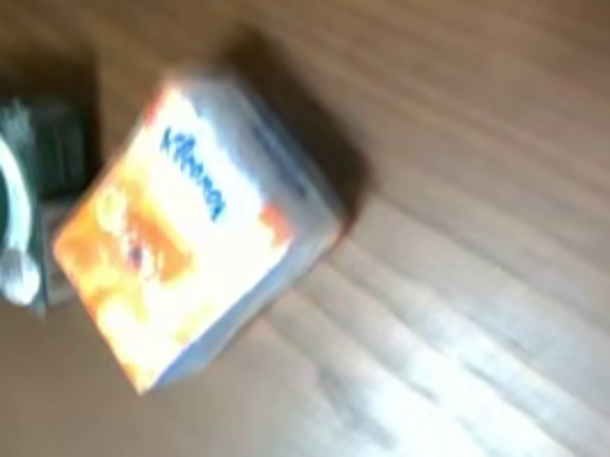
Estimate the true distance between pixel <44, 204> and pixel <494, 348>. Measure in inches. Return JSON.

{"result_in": 5.3}

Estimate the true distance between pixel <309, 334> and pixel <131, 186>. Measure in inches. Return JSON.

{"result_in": 2.5}

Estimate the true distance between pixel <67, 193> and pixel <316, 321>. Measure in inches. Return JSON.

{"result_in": 3.5}

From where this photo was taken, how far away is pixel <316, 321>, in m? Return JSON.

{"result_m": 0.202}

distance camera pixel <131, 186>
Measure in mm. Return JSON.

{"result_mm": 189}

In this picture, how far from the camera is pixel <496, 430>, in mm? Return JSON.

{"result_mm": 180}

